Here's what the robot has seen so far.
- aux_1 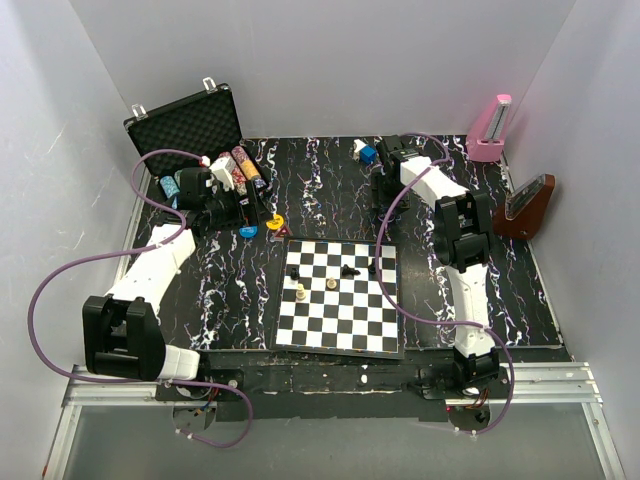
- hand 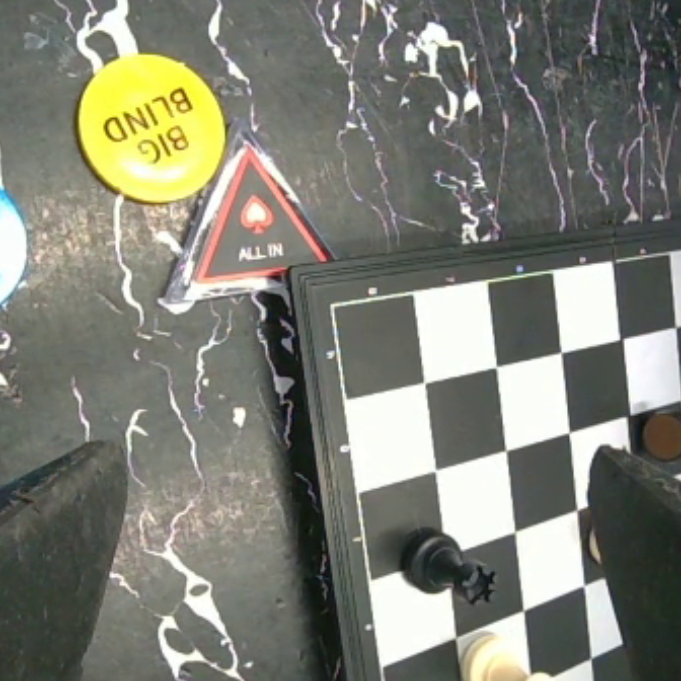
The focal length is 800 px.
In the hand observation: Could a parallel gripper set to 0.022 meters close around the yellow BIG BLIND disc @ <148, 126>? no
